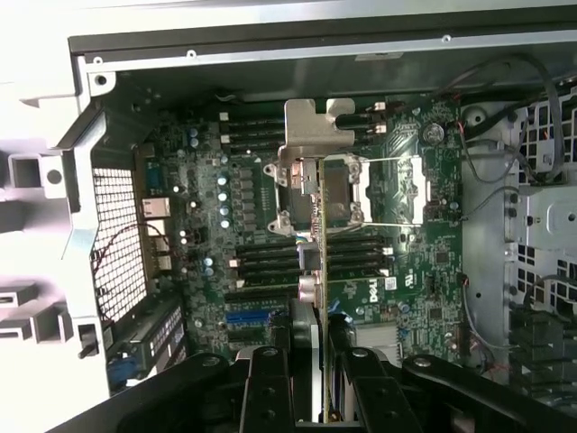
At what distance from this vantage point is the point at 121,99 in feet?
0.741

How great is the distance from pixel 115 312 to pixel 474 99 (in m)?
0.377

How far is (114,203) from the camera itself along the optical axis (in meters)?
0.269

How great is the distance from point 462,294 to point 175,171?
31.4 centimetres

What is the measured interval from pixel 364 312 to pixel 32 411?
376 mm

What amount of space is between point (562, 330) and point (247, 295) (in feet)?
0.905

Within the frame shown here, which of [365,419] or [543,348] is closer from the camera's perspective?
[365,419]

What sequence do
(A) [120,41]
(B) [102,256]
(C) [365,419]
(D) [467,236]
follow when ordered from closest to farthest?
1. (C) [365,419]
2. (A) [120,41]
3. (B) [102,256]
4. (D) [467,236]

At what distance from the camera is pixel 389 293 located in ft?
1.187

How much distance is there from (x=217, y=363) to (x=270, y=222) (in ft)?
0.827

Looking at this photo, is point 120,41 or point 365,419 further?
point 120,41

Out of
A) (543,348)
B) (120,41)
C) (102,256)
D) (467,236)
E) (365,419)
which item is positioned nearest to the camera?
(365,419)

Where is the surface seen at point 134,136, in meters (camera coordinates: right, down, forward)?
(-0.115, -0.063, 0.265)

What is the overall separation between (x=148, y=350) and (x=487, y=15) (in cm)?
30.2

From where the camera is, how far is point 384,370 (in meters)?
0.097

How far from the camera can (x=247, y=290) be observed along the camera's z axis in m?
0.353

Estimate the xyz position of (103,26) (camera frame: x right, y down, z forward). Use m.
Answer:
(-0.096, -0.101, 0.183)

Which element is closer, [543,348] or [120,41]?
[120,41]

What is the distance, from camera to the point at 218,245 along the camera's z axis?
35.1 cm

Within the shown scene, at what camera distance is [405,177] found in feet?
1.133

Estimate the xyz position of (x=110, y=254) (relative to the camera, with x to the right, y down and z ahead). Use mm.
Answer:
(-128, 25, 256)

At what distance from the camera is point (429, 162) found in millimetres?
347

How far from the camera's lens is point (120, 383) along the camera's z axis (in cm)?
24.4
